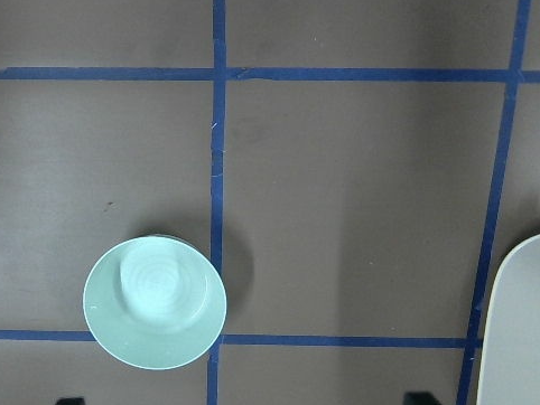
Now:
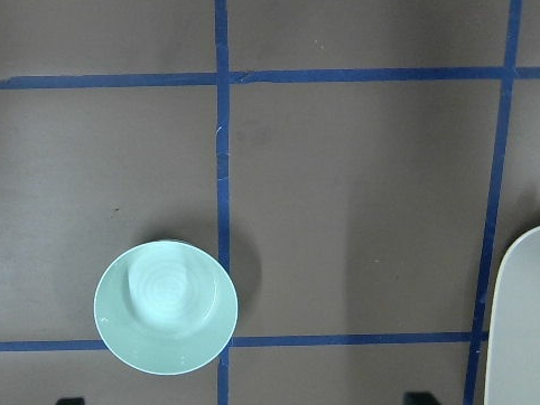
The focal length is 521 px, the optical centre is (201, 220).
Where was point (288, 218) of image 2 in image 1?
[282, 217]
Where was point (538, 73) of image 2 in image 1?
out of view
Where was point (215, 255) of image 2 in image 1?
[207, 252]
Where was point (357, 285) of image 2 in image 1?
[351, 287]
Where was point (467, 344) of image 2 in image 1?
[461, 350]
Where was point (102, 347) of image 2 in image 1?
[92, 339]
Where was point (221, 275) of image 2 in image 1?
[211, 272]
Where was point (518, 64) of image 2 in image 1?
[524, 67]
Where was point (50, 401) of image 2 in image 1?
[42, 390]
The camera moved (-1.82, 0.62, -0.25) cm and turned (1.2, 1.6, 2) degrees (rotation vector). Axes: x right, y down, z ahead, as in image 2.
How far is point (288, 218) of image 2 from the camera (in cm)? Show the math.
Same point in image 1: (282, 217)
Lens distortion: small
Without the rotation = (282, 217) rotated by (-1.2, -1.6, -2) degrees = (267, 225)
Shift in x = 267 - 288 = -21 px
Pixels from centre = 267 - 201 = 66 px
Depth = (focal length * move right - pixels from centre * move ahead) / shift = (521 * (-1.82) - 66 * (-0.25)) / (-21) = (-948.22 - (-16.5)) / (-21) = -931.72 / (-21) = 44.4 cm
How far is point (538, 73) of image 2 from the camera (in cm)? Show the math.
Same point in image 1: out of view, so can't triangulate
Depth: about 42.5 cm
